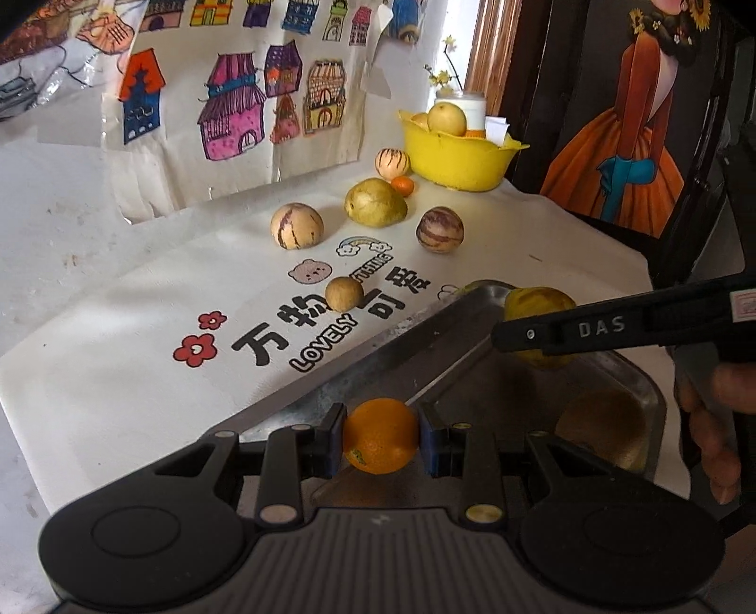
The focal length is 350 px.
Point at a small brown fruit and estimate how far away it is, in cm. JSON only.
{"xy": [345, 294], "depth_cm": 25.5}
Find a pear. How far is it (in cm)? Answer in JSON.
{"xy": [374, 203], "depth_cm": 34.8}
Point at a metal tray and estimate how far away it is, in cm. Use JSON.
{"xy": [453, 341], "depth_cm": 25.6}
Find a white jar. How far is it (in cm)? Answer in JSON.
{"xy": [466, 105], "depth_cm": 43.3}
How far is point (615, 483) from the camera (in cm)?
6.1
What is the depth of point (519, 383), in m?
0.236
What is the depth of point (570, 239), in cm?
46.5
